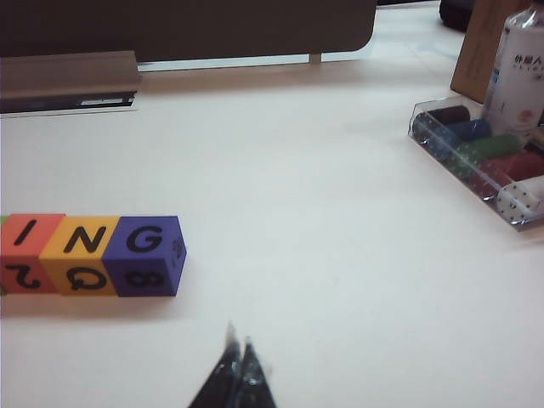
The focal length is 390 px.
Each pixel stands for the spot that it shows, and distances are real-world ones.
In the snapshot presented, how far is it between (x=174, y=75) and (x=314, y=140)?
0.34 metres

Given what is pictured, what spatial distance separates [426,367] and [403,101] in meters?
0.46

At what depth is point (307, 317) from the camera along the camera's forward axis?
328 mm

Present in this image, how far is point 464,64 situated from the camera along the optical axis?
2.076ft

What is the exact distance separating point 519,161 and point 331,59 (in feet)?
1.46

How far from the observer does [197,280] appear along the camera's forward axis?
35.9 centimetres

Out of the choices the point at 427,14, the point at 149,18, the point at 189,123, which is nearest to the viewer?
the point at 189,123

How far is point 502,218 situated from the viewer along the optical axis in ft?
1.38

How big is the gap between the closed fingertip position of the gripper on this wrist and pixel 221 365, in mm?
218

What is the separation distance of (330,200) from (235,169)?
0.13m

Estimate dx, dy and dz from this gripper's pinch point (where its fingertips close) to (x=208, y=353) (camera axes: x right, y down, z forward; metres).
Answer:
(-0.045, 0.081, 0.209)

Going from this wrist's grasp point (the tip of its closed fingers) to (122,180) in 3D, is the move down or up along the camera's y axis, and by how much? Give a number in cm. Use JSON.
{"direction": "up", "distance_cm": 6.5}

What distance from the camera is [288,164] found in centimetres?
50.2

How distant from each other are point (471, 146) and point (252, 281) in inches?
12.10

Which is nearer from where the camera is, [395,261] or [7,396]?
[7,396]

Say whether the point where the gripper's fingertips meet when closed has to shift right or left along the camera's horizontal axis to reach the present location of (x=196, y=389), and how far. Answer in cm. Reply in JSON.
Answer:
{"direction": "left", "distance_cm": 5.0}

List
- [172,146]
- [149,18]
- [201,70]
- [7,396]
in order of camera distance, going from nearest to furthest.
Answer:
1. [7,396]
2. [172,146]
3. [149,18]
4. [201,70]

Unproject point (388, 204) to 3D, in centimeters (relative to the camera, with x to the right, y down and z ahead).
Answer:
(12.6, 0.2, 43.9)

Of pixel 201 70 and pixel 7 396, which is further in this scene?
pixel 201 70

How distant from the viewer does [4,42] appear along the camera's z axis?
25.66 inches

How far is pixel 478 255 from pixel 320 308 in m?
0.17

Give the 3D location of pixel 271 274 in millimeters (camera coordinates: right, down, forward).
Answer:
(-5, 68, 363)

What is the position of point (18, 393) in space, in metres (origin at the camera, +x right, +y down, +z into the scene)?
(-0.190, 0.140, 0.282)

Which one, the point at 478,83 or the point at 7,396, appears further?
the point at 478,83

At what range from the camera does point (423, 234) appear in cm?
40.3

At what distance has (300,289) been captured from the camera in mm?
350

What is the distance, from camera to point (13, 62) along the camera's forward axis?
0.65 meters
